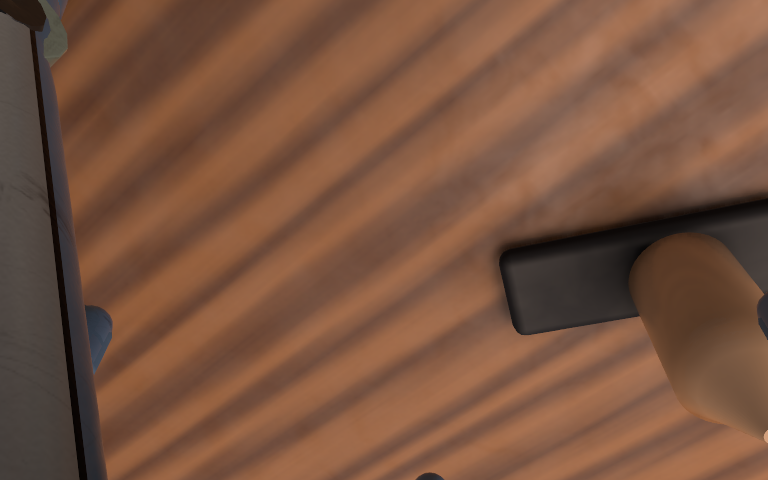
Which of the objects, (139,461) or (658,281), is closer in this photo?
(658,281)

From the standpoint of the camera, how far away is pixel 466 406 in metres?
0.475

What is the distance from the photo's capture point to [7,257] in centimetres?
5.0

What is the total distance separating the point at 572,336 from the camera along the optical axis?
44.1cm

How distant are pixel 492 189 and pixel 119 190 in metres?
0.231

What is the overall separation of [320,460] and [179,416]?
0.110 meters

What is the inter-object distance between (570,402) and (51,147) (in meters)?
0.450

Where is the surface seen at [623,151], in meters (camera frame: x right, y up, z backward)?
(0.136, 0.050, -0.383)

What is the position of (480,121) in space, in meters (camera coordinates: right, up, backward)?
(0.055, 0.067, -0.382)

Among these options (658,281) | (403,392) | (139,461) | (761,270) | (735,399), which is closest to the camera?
(735,399)

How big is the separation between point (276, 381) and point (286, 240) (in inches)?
4.48

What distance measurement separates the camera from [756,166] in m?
0.380

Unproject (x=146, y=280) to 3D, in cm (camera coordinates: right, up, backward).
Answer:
(-15.9, -2.7, -45.1)

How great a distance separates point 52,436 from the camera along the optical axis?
0.045 metres

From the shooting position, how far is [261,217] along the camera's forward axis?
1.385 ft

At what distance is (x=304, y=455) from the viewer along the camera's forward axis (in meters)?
0.510

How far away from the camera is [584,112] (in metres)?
0.375

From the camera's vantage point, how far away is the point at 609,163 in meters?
0.386

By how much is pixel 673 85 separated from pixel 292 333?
280mm

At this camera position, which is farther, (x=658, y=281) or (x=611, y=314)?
(x=611, y=314)

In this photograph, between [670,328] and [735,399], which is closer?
[735,399]

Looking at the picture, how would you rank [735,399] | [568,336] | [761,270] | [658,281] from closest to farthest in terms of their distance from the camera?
1. [735,399]
2. [658,281]
3. [761,270]
4. [568,336]

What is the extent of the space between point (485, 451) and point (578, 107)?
0.258 metres
